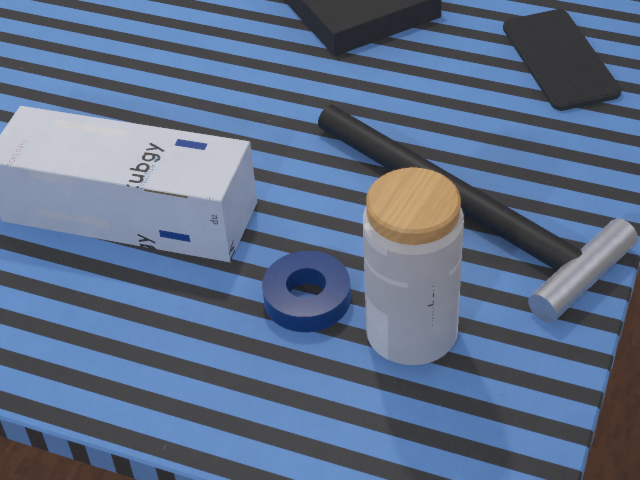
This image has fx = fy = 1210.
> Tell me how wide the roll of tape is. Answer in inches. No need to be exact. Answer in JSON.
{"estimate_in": 3}
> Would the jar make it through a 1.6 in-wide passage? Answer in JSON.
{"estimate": false}
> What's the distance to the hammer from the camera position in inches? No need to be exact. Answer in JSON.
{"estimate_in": 39}
